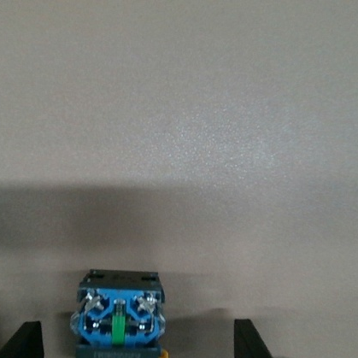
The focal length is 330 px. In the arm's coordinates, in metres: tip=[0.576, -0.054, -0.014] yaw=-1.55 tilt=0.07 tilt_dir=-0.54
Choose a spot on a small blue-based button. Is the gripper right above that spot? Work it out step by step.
Small blue-based button: at (117, 328)
Spot straight below the gripper: (138, 326)
Error right in the image: about -0.008 m
Error up in the image: about 0.011 m
Image right, in the arm's axes = (cos(yaw), sin(yaw)) = (cos(-1.55), sin(-1.55)) = (0.021, -1.000)
Image up, in the arm's axes = (-sin(yaw), cos(yaw)) = (1.000, 0.021)
Move = error right * image right + error up * image up = -0.008 * (0.021, -1.000) + 0.011 * (1.000, 0.021) = (0.011, 0.008) m
Target = tip + move = (0.576, -0.054) + (0.011, 0.008) = (0.587, -0.046) m
Distance to move = sqrt(0.011^2 + 0.008^2) = 0.014 m
Lined up (within 0.02 m)? 0.014 < 0.02, so yes
